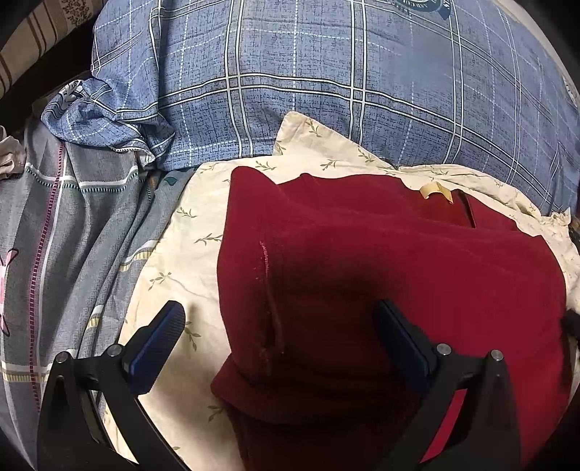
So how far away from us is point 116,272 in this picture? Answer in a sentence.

It's about 0.155 m away.

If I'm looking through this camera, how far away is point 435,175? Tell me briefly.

0.234 m.

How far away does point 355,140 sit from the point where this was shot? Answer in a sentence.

It's roughly 0.242 m from the lens.

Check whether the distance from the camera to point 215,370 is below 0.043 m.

No.

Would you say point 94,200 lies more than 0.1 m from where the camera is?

Yes.

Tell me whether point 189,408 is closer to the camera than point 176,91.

Yes.

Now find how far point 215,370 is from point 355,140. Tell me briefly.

Just about 0.267 m.

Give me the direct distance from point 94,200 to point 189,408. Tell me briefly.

~0.224 m

